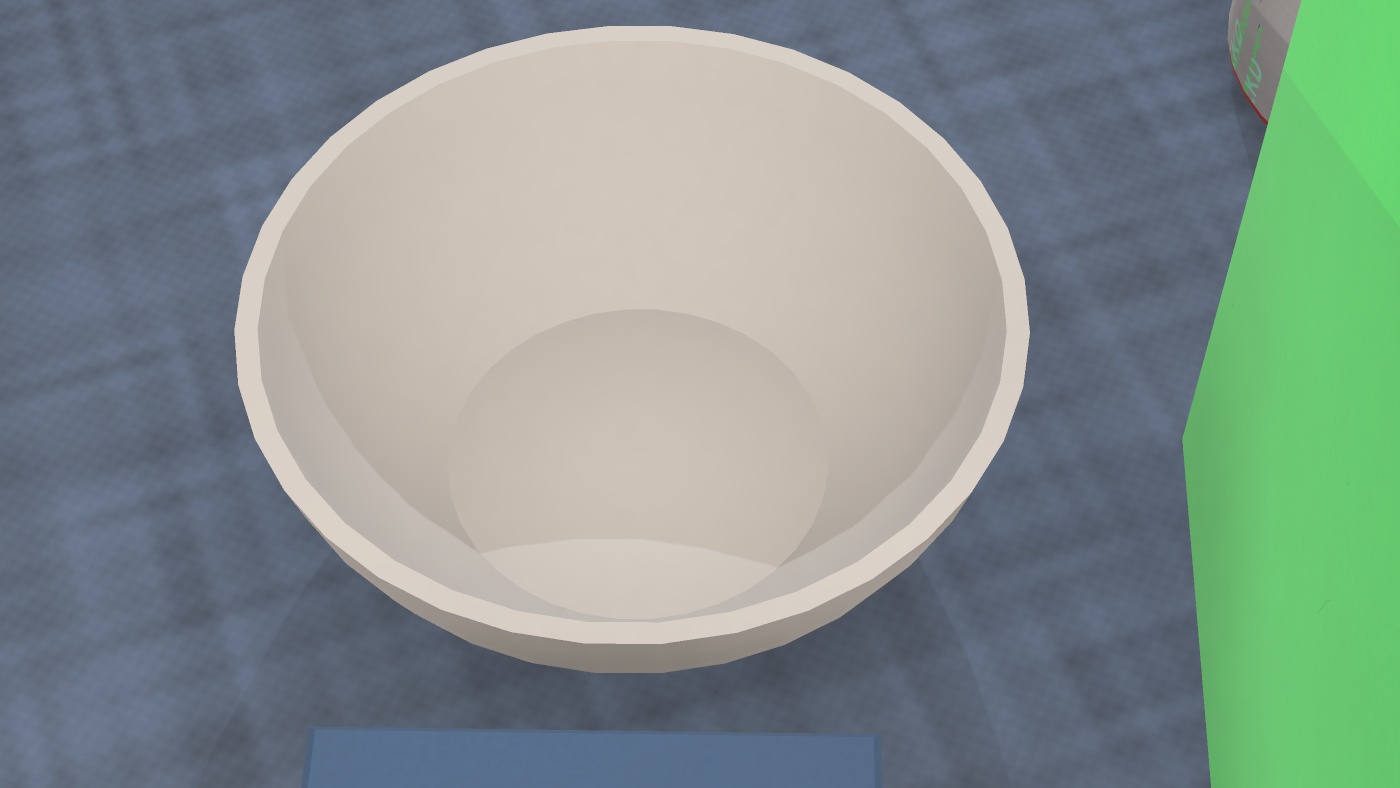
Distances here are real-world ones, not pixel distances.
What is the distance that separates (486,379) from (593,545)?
0.033m

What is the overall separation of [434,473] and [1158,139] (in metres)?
0.131

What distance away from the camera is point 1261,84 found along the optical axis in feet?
1.245

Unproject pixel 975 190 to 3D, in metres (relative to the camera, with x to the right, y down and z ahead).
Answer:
(0.038, -0.028, 0.328)

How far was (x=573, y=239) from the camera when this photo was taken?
35.8cm

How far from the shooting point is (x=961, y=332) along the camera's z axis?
329 mm

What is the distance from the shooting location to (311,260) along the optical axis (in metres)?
0.331

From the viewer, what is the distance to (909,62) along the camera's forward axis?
39.7 cm

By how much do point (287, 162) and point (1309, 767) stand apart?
0.196 meters

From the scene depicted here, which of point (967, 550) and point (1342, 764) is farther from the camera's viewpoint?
point (967, 550)

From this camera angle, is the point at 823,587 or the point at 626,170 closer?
the point at 823,587

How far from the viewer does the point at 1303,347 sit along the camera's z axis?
0.892 ft

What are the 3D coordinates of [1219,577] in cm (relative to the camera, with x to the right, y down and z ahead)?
(6.8, 2.4, 31.7)

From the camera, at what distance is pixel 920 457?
0.327m

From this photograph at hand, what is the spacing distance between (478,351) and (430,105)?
0.037m

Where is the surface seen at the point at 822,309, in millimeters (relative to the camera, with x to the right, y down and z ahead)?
(18, -12, 351)

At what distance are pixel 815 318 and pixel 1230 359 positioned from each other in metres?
0.064

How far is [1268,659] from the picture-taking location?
28.4 centimetres

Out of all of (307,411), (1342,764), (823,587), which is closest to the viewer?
(1342,764)

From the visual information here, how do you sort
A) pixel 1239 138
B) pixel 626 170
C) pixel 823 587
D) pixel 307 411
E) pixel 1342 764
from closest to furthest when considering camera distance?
pixel 1342 764 < pixel 823 587 < pixel 307 411 < pixel 626 170 < pixel 1239 138

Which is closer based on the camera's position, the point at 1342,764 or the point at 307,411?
the point at 1342,764

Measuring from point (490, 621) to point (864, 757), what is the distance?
0.056 meters

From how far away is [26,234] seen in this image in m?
0.374
